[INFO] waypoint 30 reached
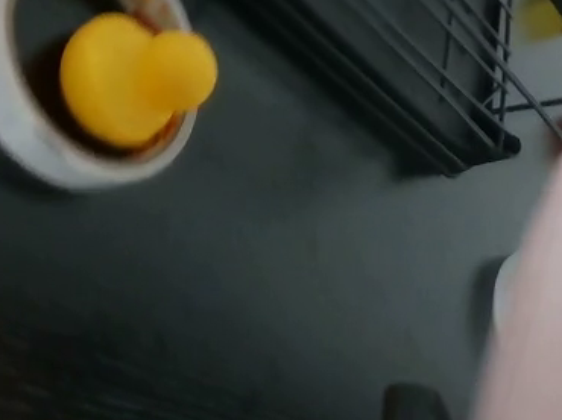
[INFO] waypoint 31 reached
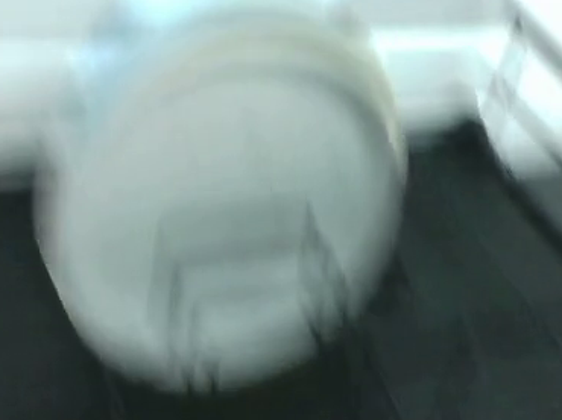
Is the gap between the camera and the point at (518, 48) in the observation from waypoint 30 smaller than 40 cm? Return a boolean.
false
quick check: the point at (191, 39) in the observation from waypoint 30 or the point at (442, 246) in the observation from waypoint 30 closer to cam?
The point at (191, 39) in the observation from waypoint 30 is the nearer one.
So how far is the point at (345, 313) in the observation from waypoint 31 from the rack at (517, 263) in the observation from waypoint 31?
Best guess: 15.0 cm.
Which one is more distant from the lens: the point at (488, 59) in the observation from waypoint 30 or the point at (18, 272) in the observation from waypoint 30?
The point at (488, 59) in the observation from waypoint 30 is the farther one.
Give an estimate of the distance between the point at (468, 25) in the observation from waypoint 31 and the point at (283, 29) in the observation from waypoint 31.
Just about 30.0 cm.
